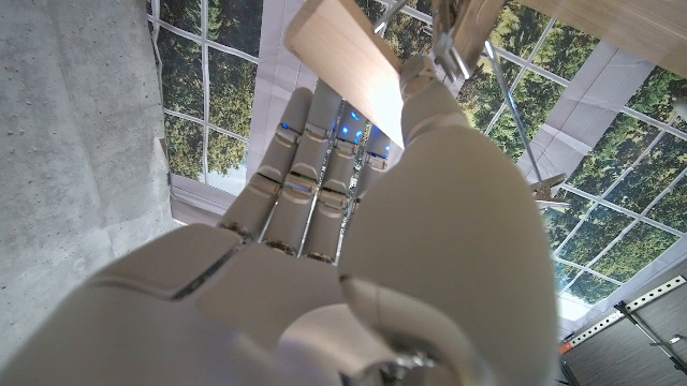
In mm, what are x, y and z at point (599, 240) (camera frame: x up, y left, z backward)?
(-111, -770, -729)

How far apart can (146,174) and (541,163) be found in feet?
3.954

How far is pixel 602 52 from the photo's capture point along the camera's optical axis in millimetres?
526

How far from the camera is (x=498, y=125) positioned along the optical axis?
60.8 cm

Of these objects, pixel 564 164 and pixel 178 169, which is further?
pixel 178 169

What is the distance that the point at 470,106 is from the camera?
589 millimetres

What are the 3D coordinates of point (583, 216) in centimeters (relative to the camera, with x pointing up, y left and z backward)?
(-4.0, -69.2, -70.0)

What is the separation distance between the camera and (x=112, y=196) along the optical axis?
27.37 inches

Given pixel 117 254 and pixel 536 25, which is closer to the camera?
pixel 536 25

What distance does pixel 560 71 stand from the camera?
547 mm

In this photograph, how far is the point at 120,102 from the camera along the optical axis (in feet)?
2.078

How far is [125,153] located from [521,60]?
41.98 inches

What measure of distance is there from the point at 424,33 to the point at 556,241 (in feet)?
2.294

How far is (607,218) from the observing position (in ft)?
2.287

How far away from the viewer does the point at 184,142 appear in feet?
2.369

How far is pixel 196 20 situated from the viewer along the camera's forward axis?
0.556 m

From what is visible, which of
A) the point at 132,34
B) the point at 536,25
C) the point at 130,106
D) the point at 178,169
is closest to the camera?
the point at 536,25

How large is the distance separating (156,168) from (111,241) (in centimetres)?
24.3

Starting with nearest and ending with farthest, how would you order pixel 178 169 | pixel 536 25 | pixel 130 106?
1. pixel 536 25
2. pixel 130 106
3. pixel 178 169

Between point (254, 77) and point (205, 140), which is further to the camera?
point (205, 140)

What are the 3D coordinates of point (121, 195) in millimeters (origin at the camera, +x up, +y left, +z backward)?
(17, 690, -728)

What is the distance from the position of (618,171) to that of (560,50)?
0.360 metres

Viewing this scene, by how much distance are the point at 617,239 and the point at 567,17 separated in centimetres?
63.7
